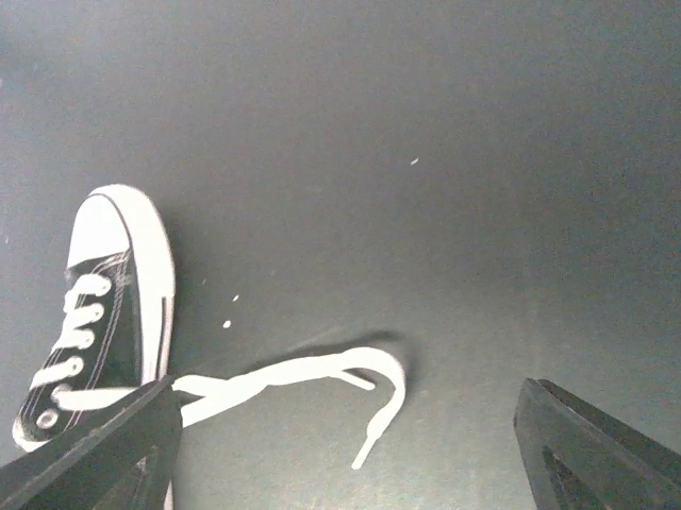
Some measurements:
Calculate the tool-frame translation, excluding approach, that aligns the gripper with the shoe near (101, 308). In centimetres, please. Left by 15.2 centimetres, down by 7.0 centimetres.
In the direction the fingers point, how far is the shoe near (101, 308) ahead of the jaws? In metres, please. 0.143 metres.
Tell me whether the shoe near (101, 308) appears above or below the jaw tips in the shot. Above.
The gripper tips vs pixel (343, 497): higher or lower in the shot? Higher.
